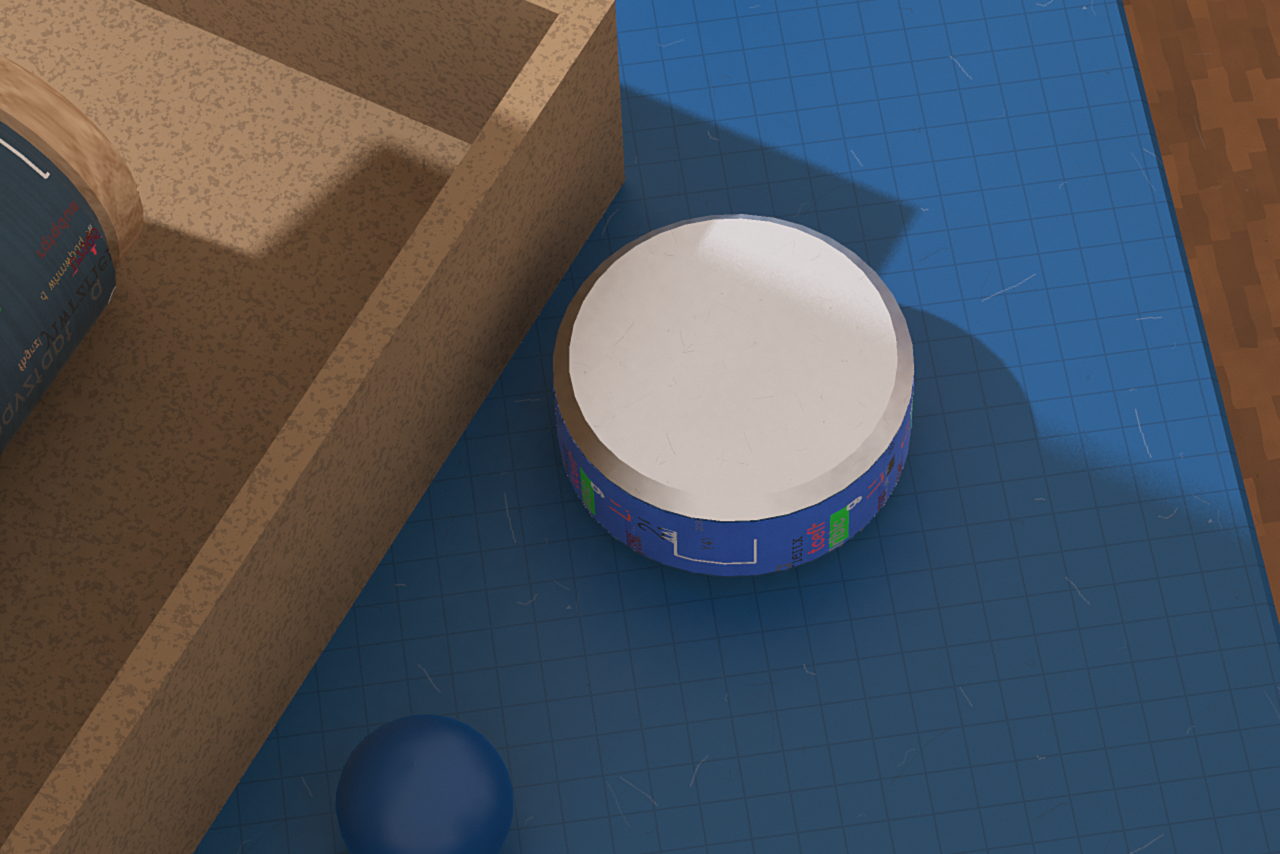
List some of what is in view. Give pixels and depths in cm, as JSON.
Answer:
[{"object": "ball", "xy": [424, 790], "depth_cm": 85.9}]

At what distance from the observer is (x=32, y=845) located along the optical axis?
81.5 cm

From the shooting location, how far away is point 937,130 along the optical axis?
993 mm

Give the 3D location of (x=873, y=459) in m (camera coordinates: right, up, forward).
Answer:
(0.054, -0.008, 0.907)

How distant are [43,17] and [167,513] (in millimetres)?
154

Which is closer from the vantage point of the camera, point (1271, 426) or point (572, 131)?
point (572, 131)

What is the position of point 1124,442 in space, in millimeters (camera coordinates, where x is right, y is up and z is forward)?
(117, -4, 944)

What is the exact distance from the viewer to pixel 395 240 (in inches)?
38.45

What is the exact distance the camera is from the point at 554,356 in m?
0.924

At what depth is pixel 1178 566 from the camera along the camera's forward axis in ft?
3.040

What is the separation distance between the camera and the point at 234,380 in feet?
3.139

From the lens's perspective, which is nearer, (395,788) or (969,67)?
(395,788)

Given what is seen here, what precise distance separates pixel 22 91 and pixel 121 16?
0.365 feet

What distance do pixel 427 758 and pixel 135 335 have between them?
16.0 cm

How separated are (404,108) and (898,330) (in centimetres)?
15.1

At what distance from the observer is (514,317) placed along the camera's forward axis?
95.1 cm

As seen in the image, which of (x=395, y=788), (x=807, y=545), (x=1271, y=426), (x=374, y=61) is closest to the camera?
(x=395, y=788)

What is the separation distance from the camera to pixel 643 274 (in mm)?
931
